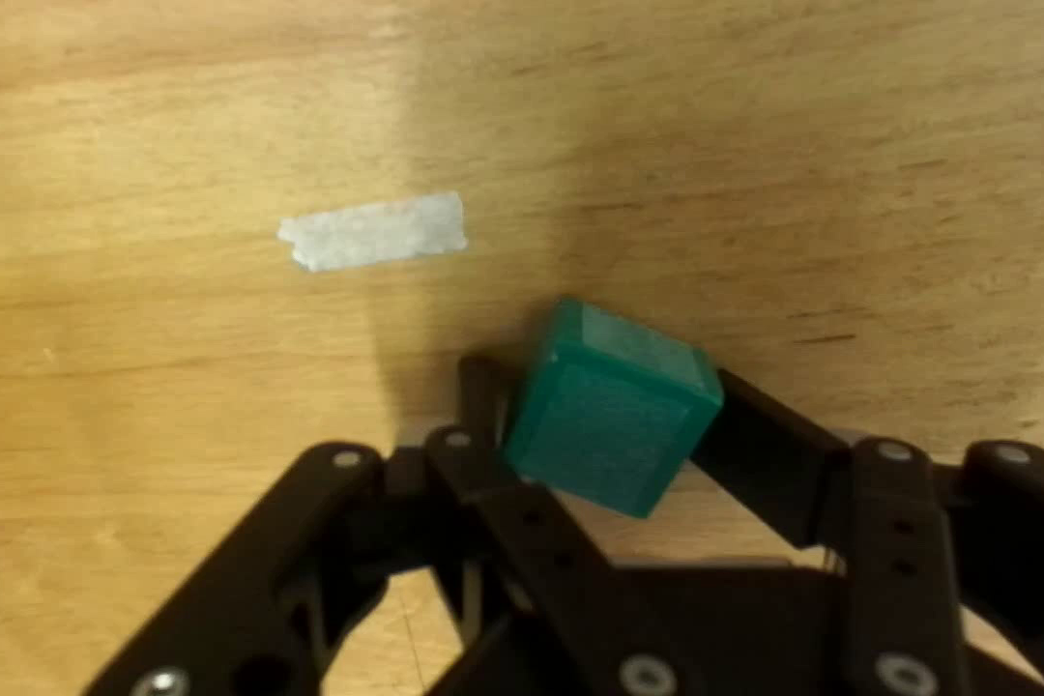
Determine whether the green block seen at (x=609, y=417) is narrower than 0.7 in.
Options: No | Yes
No
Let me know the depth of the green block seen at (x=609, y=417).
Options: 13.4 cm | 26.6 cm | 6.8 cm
13.4 cm
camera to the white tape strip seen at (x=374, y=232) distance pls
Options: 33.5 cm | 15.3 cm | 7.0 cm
15.3 cm
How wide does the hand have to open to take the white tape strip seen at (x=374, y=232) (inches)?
0.5 in
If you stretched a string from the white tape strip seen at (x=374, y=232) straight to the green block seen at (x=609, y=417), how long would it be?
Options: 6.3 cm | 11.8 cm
6.3 cm
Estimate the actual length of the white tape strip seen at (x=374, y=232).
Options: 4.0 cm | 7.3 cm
4.0 cm
